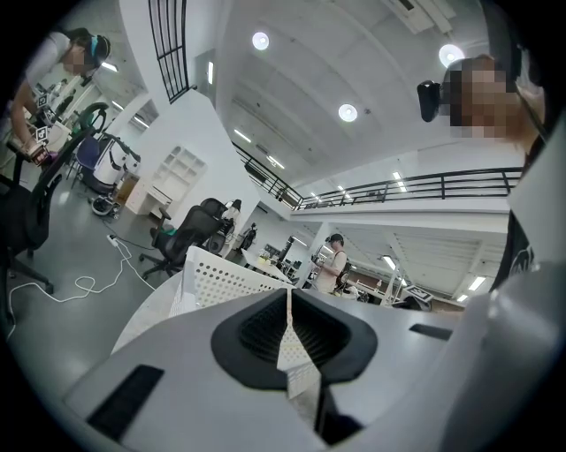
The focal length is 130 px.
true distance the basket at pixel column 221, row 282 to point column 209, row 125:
434.2 cm
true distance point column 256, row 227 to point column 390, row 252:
514.7 cm
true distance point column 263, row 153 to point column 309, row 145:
339.7 cm
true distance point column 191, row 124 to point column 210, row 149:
98.8 cm
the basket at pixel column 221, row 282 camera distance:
28.7 cm
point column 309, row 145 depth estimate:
557.9 cm
